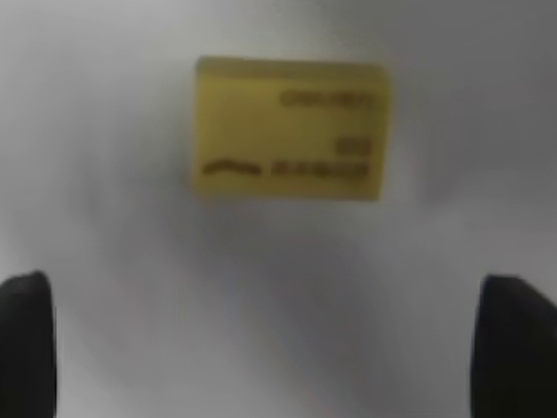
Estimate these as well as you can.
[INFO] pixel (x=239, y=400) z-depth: 17.4 centimeters
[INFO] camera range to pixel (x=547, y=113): 14.9 centimeters
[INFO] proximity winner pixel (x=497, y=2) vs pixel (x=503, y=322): Pixel (x=503, y=322)
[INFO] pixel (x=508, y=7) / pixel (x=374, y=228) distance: 4.6 centimeters
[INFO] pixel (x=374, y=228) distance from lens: 15.8 centimeters
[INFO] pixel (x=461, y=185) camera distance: 15.5 centimeters
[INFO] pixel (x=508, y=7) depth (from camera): 14.1 centimeters
